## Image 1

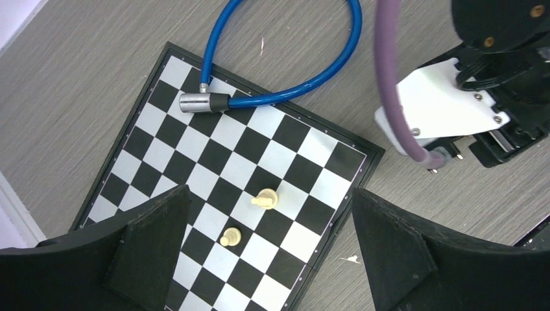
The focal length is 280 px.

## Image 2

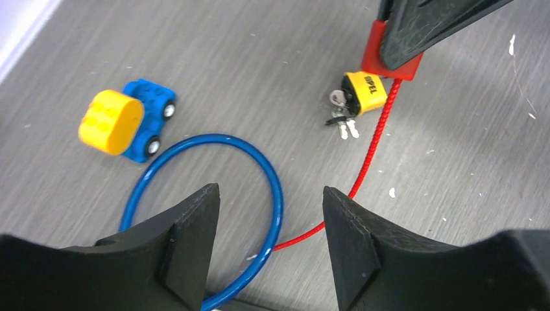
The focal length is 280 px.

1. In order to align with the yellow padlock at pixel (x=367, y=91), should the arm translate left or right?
Right.
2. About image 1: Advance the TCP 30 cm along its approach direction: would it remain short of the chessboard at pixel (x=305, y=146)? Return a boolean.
False
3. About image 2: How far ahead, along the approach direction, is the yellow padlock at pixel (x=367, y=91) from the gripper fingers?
About 17.1 cm.
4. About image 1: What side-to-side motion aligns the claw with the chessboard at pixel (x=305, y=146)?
Right 3.9 cm.
